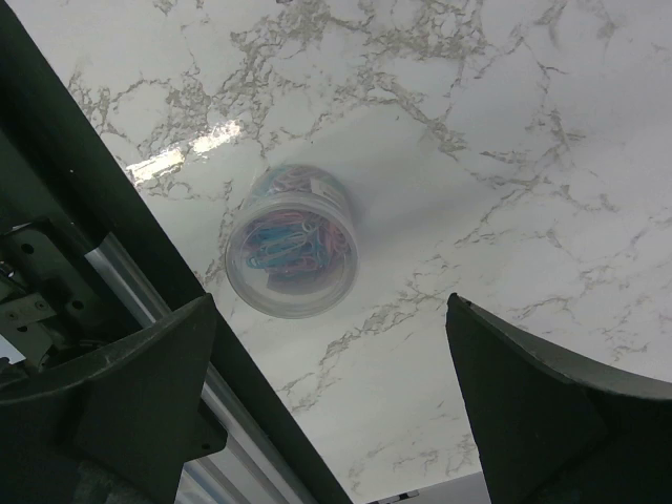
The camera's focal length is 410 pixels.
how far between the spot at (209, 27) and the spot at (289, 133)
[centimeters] 5.7 centimeters.
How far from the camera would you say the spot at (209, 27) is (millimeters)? 180 millimeters.
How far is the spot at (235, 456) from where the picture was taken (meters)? 0.319 meters.
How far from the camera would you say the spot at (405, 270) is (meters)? 0.246 meters.
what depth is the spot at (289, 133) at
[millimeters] 204 millimeters.
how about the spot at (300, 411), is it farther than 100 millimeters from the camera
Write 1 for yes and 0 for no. 1
